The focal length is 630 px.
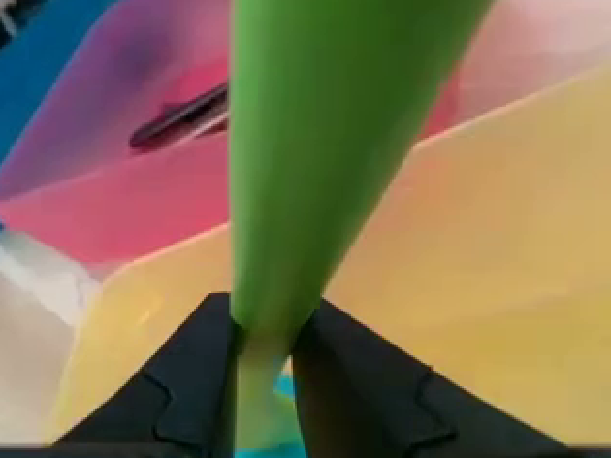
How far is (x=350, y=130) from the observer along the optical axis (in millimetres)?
49

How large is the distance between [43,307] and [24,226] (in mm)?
59

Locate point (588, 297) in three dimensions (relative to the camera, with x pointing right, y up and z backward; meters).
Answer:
(0.077, -0.019, -0.190)

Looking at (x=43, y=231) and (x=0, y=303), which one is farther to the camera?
(x=0, y=303)

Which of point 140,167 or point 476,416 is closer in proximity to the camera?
point 476,416

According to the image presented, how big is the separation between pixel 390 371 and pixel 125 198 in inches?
8.97

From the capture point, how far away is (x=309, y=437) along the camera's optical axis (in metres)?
0.095

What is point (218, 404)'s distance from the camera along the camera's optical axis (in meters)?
0.067

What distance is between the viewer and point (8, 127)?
1.451 ft

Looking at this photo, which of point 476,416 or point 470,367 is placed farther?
point 470,367

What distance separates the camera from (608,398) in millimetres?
171

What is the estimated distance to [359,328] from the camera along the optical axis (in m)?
0.092

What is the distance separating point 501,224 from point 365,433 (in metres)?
0.161

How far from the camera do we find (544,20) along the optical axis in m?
0.269

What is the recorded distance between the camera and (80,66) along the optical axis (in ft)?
1.335

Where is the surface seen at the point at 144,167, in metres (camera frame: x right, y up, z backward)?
(-0.068, 0.026, -0.255)

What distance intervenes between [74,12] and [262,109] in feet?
2.036

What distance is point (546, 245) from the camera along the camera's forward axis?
20.7 cm

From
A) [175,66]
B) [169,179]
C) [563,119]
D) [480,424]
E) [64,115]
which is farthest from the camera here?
[175,66]

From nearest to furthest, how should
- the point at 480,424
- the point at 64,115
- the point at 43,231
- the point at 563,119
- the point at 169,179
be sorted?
the point at 480,424 < the point at 563,119 < the point at 169,179 < the point at 43,231 < the point at 64,115

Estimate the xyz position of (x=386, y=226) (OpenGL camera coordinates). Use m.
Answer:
(0.030, 0.001, -0.250)

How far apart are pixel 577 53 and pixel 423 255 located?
9.5 centimetres

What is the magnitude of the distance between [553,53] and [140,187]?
0.568ft
